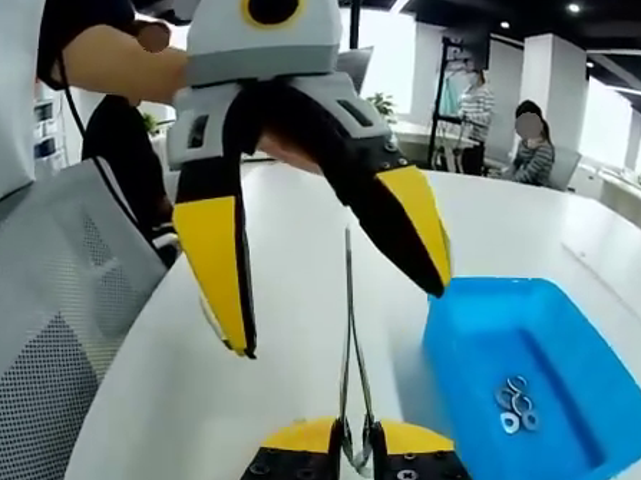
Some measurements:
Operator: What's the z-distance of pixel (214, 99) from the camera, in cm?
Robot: 12.6 centimetres
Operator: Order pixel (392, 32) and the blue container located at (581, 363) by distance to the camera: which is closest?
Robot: The blue container located at (581, 363)
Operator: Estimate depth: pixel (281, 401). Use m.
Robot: 0.170 metres
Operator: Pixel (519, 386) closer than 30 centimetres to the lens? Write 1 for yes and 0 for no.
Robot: 1
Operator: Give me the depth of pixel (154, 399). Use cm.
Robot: 16.5 centimetres
